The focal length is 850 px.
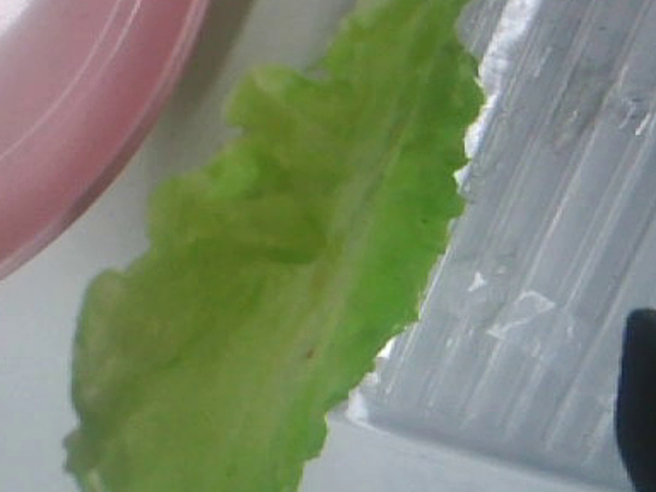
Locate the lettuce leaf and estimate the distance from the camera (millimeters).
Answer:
(281, 298), 126 millimeters

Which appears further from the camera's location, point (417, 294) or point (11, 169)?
point (417, 294)

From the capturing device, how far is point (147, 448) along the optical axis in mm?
116

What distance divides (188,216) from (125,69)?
0.071m

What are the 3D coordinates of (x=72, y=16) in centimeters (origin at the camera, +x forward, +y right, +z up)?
(16.5, -5.1, 4.6)

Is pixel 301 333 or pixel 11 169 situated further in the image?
pixel 11 169

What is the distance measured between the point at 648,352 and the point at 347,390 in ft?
0.306

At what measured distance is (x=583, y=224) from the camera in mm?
204

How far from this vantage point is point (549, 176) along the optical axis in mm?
199

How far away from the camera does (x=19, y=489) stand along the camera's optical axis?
21.4cm

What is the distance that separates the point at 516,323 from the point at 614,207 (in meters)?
0.036

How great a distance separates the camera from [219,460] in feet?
0.430

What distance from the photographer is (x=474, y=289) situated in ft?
0.680

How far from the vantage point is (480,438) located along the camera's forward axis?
223 millimetres

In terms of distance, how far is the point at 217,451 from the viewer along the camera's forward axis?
13.0 centimetres

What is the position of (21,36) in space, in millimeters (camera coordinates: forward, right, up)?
(168, -62, 42)

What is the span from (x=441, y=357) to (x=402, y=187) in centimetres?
5.7

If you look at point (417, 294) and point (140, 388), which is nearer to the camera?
point (140, 388)
